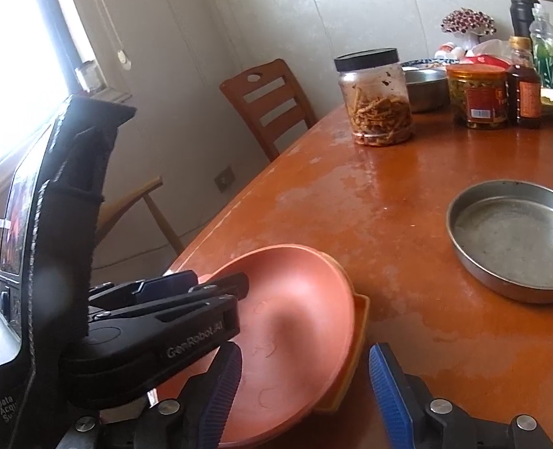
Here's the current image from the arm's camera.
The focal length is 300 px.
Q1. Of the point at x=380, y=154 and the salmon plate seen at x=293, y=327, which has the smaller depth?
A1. salmon plate seen at x=293, y=327

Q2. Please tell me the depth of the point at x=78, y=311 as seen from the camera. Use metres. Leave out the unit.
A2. 0.080

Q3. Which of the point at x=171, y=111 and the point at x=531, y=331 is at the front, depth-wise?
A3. point at x=531, y=331

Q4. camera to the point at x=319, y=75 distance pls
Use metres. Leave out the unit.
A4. 1.215

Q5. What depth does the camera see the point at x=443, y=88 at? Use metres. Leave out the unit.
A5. 0.433

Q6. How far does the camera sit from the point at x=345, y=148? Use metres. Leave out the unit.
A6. 0.435

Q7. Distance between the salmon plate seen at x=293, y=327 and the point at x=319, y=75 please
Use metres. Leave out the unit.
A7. 1.278

